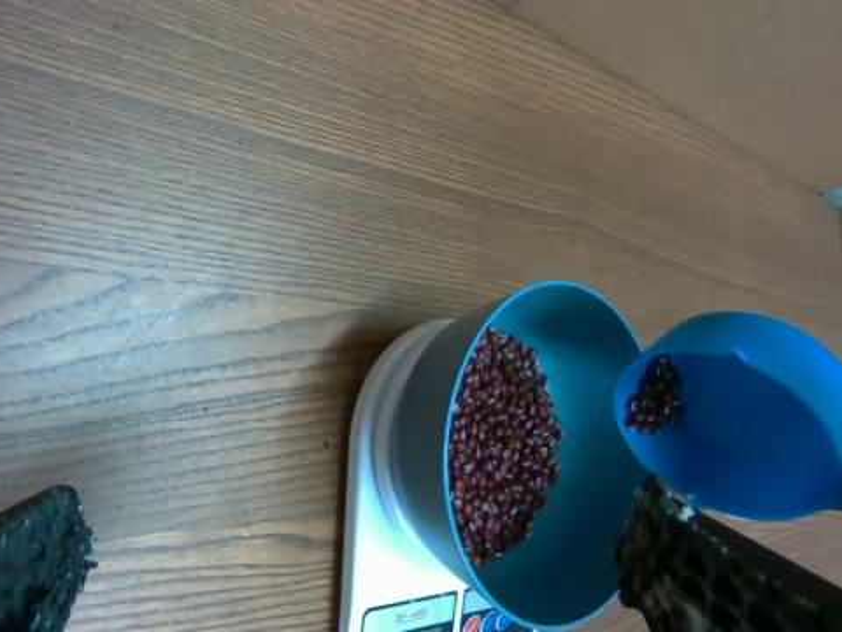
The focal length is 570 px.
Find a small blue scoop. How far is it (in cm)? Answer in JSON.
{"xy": [753, 453], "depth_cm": 23.6}
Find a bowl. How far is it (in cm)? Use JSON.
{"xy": [549, 581], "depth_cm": 30.3}
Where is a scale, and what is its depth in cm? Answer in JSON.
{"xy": [406, 596], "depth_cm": 31.5}
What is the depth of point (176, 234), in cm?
28.3
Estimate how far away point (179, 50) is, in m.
0.294
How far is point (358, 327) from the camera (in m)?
0.339
